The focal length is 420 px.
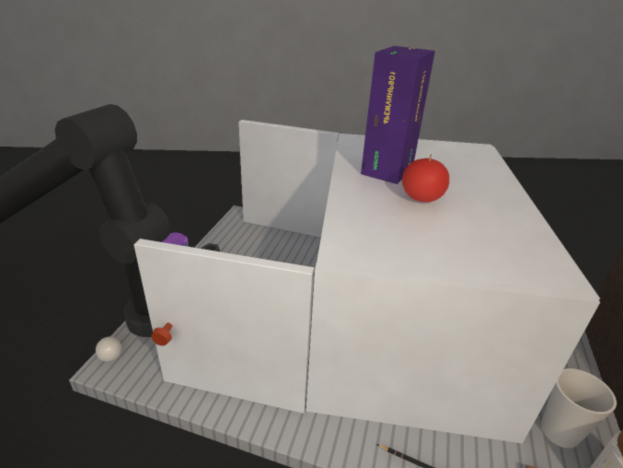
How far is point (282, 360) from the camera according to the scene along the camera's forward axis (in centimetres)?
58.0

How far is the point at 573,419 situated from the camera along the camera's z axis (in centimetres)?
57.7

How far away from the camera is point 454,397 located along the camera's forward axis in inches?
22.95

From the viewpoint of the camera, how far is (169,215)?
108.35 inches

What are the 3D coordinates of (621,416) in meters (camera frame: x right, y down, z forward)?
(0.582, 0.343, 0.817)

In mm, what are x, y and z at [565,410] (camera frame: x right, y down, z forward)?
(340, 236, 580)

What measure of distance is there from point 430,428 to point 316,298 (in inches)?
11.36

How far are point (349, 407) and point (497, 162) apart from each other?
51.5cm

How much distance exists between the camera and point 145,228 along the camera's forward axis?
0.649 metres

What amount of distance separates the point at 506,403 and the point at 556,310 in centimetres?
17.1

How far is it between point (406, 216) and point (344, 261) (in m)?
0.148

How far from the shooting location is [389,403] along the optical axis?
1.990 ft

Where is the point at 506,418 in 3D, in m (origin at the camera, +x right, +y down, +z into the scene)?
(0.268, 0.254, 0.593)

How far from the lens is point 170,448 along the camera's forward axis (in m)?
1.452

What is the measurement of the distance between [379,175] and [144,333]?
19.52 inches

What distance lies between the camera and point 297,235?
104.5 cm

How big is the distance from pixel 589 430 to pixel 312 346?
0.390 meters

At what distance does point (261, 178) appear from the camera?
998 millimetres
